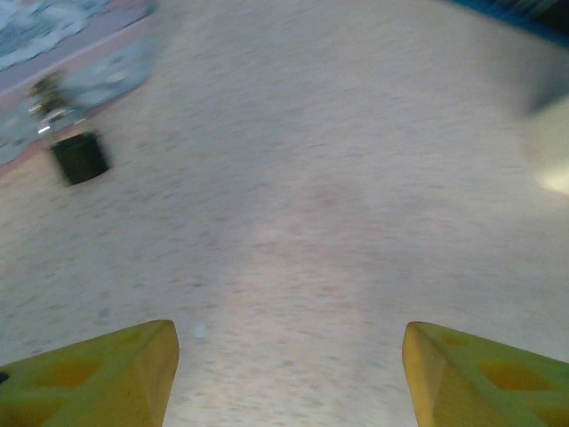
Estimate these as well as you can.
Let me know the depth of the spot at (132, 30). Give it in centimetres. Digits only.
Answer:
27.4
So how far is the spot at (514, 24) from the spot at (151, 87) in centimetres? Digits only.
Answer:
57.5
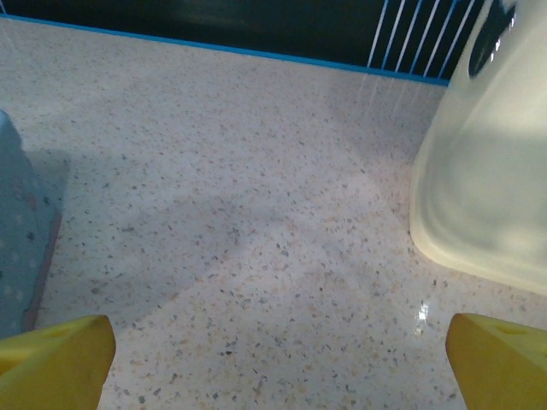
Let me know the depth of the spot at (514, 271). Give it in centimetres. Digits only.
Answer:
19.7
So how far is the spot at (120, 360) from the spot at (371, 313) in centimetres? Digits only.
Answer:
13.3
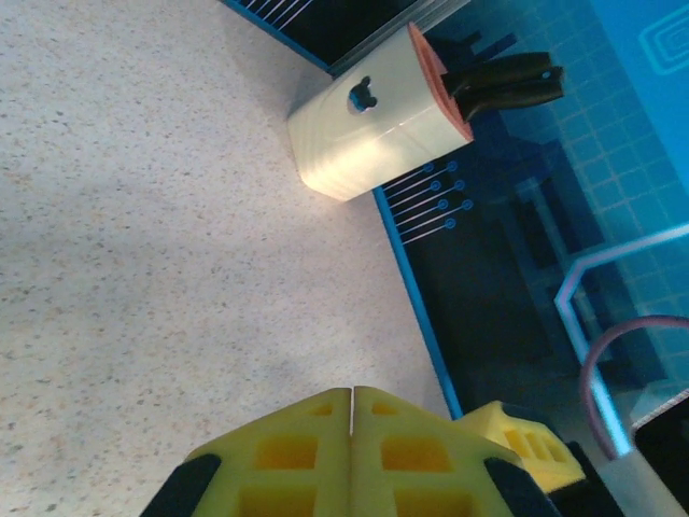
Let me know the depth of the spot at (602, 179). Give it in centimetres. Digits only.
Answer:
60.9
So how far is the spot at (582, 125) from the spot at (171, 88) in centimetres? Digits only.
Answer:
57.0
